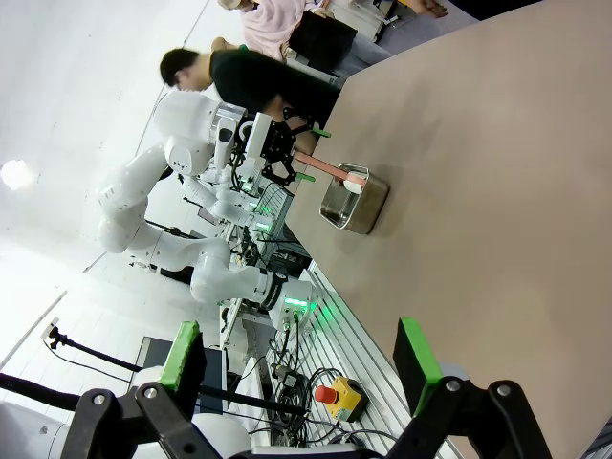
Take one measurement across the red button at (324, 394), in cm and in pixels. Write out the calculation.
Physical size ≈ 4.9 cm
Edges: (314, 392), (337, 397)
Apparent size = sqrt((337 - 314)^2 + (397 - 392)^2) = 24 px
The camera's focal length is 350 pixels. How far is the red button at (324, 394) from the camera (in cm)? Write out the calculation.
Depth = focal length * physical size / apparent size = 350 * 4.9 / 24 = 71.5 cm
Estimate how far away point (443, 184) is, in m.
0.489
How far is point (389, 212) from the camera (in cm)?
60.8
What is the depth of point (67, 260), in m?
3.614
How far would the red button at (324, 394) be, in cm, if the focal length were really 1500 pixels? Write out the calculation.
Depth = focal length * physical size / apparent size = 1500 * 4.9 / 24 = 306.3 cm
